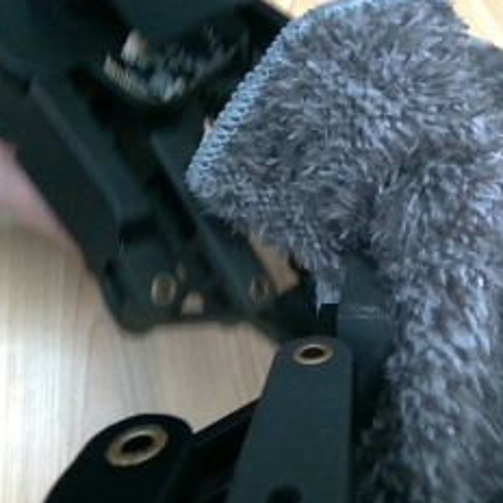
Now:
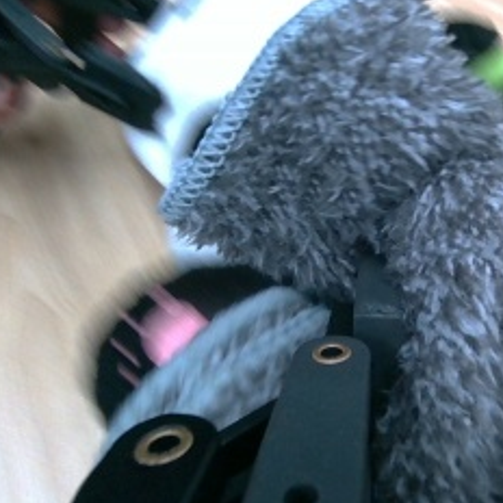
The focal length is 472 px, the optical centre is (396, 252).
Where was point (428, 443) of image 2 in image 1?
moved
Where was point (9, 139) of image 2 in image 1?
hidden
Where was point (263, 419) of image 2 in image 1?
on the gripper
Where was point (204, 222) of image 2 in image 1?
moved
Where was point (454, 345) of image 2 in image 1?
moved
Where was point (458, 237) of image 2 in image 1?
moved
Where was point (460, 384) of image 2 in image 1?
moved
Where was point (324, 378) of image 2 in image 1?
on the gripper
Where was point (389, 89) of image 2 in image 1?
moved
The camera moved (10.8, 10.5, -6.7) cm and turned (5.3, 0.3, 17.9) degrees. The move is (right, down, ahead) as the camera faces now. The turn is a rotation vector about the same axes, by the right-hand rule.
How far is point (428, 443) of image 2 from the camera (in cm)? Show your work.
Same point in image 1: it moved, so can't triangulate
Depth ≈ 7.0 cm
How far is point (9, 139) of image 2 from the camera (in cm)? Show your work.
Same point in image 1: hidden, so can't triangulate
Depth ≈ 29.6 cm
